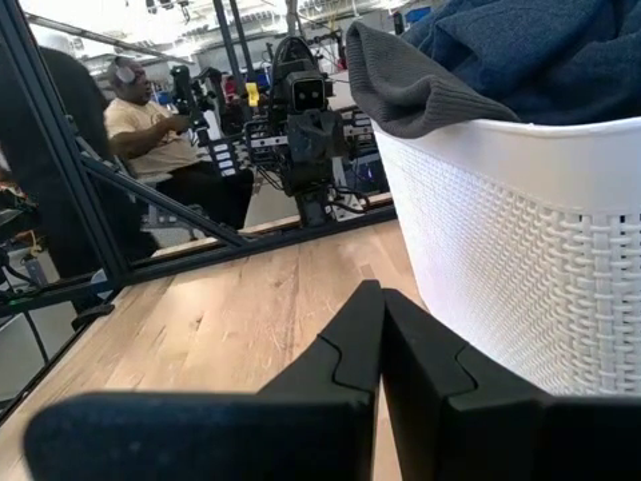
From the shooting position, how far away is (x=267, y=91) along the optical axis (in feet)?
2.100

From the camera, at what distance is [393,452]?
303 millimetres

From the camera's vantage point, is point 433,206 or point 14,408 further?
point 14,408

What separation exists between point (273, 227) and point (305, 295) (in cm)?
29.2

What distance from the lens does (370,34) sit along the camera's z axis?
22.2 centimetres

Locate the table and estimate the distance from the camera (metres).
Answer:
[231,321], 0.547 metres

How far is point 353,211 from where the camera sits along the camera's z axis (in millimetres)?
776

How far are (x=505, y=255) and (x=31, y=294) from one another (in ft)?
2.860

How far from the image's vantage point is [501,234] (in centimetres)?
18.3

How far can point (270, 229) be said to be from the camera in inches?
32.48

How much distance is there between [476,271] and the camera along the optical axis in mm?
234

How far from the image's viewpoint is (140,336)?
1.874 feet

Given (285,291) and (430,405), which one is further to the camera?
(285,291)

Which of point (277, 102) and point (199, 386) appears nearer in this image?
point (199, 386)

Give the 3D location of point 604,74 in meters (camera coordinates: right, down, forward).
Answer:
(0.134, -0.078, 0.197)

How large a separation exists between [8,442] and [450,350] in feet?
1.700

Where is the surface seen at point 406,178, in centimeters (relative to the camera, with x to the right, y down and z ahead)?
(5.9, -4.2, 29.3)

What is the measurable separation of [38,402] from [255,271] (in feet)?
1.038
